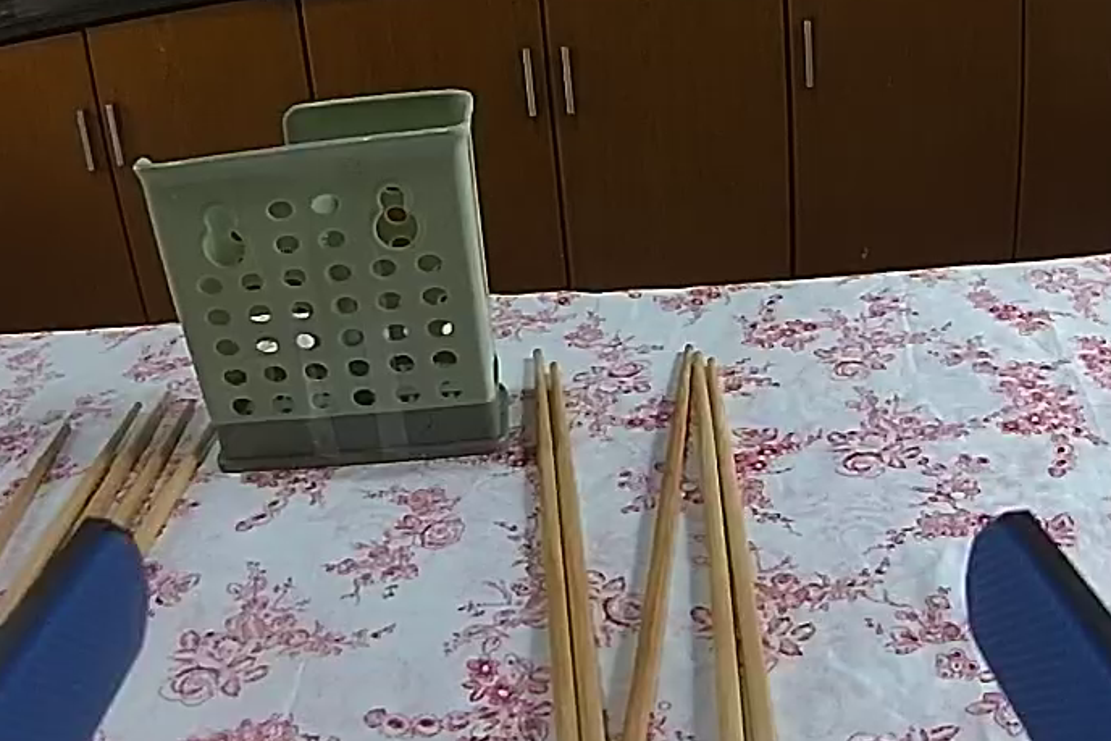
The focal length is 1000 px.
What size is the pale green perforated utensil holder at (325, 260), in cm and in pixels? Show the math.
Actual span ≈ 15.5 cm
Opposite edges: (301, 105), (345, 462)
Span in the image = sqrt((345 - 301)^2 + (462 - 105)^2) = 360 px
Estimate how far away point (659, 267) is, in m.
1.653
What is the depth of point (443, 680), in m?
0.292
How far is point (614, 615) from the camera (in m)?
0.316
